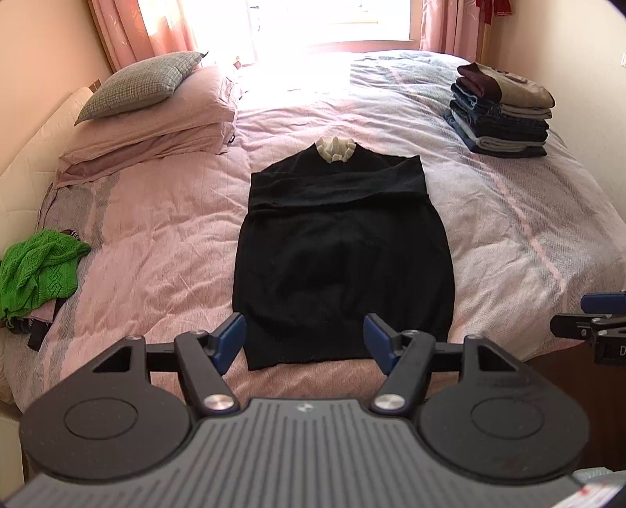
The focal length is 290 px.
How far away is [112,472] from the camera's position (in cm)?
3.5

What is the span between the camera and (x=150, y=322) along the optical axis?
18.86 inches

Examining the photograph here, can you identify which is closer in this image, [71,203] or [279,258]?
[279,258]

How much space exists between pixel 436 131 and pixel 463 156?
0.398ft

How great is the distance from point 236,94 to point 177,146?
299mm

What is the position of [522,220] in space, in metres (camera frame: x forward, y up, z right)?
(0.538, 0.087, 0.489)

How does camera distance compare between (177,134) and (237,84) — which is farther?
(237,84)

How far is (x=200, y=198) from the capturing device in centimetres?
66.2

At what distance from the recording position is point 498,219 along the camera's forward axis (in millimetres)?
541

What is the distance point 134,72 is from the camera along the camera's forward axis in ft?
2.170

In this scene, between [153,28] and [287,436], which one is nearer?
[287,436]

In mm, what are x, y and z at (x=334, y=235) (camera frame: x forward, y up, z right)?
(539, 41, 47)

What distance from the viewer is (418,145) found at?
70.0 cm

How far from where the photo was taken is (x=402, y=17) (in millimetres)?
1452

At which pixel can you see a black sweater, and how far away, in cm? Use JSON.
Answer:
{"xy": [340, 258], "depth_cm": 51.1}

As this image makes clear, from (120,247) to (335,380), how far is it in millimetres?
575

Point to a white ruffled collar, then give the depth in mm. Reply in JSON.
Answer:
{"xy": [336, 147], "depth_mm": 689}

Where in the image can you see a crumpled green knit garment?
(37, 273)

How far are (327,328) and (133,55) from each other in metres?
1.708

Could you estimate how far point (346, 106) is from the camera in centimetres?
84.3
